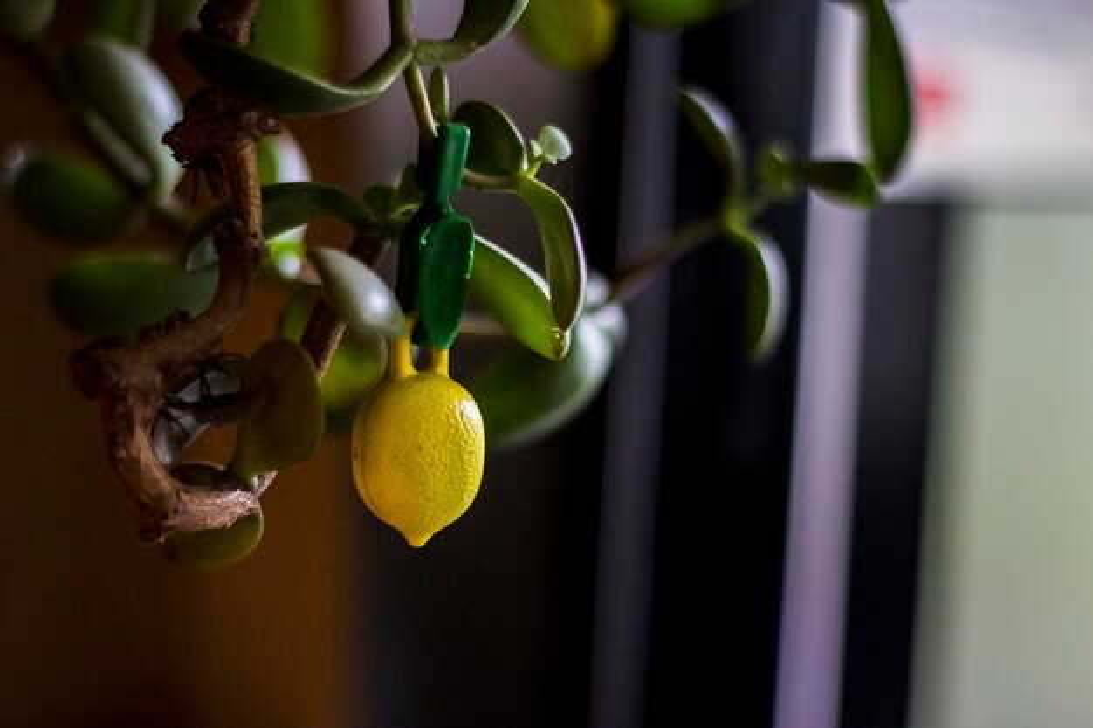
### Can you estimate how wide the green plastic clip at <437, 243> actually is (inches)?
0.5 in

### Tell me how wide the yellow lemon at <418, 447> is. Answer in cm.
2.2 cm

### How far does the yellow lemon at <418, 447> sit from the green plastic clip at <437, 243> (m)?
0.034 m

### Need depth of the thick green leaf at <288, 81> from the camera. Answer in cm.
27.5 cm

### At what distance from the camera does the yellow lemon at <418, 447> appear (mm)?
301 mm

